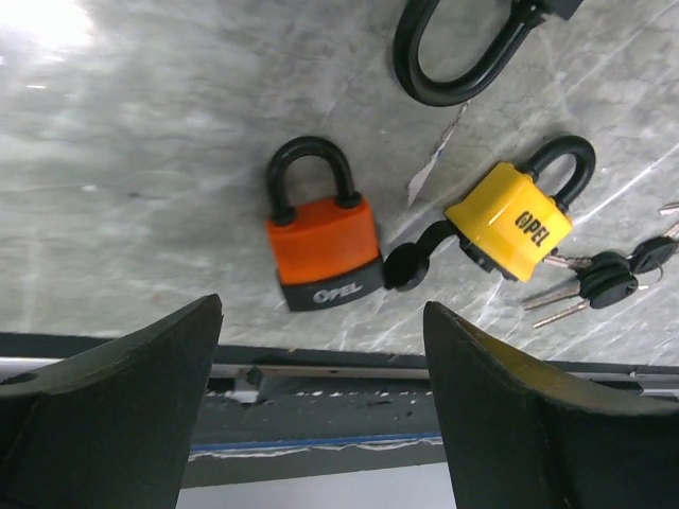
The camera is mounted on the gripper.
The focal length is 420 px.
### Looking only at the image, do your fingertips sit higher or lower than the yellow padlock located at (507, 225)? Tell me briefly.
The fingertips are lower in the image.

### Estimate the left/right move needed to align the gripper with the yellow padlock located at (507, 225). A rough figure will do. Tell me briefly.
Close to 8 centimeters right.

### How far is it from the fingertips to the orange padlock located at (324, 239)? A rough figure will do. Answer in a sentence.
The gap is 3 centimeters.

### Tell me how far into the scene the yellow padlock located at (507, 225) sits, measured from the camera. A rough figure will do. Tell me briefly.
Somewhere near 17 centimeters.

